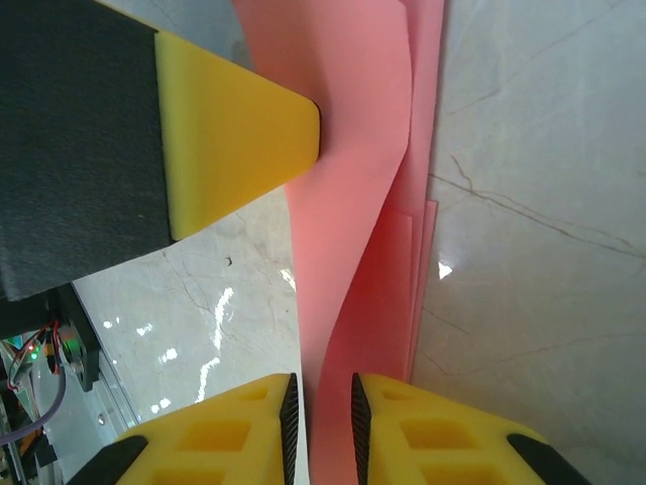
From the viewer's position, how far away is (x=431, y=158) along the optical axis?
0.258ft

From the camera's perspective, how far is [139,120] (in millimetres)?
64

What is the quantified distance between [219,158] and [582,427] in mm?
80

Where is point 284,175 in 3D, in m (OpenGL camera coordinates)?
(-0.007, 0.015, -0.085)

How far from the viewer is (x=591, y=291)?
0.063 metres

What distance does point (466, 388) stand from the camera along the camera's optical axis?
3.28 inches

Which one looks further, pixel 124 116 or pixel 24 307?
pixel 24 307

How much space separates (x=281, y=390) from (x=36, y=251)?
0.052 meters

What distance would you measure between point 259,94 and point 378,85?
24 millimetres

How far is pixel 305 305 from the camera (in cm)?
10.9

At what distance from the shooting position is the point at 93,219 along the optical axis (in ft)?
0.226

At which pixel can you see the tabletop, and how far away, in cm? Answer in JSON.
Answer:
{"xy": [535, 152], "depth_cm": 6.5}

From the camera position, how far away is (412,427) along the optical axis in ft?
0.228

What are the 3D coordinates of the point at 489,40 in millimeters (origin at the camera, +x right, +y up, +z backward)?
(29, 35, -67)

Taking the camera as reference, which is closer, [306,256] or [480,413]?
[480,413]

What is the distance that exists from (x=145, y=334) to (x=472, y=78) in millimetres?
215

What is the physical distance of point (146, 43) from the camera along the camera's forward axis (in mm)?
61

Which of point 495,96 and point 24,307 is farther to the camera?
point 24,307
